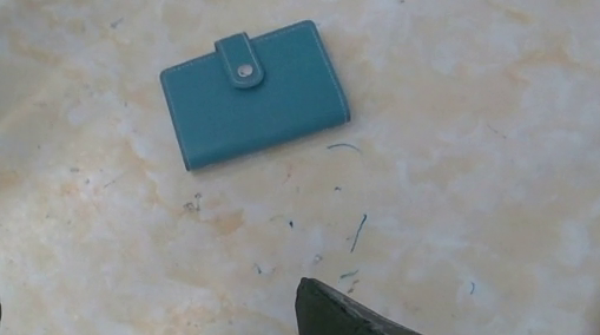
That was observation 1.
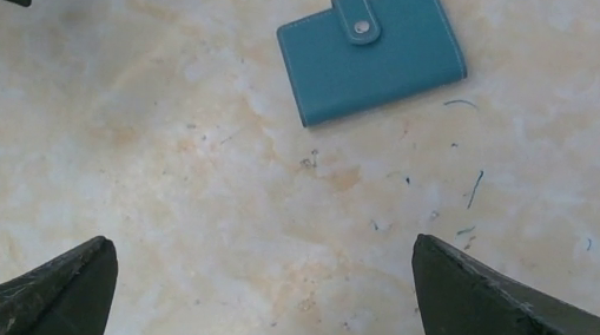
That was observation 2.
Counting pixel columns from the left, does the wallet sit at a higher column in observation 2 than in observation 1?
yes
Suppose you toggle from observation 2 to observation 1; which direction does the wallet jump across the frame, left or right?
left
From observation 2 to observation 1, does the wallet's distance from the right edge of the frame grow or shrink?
grow
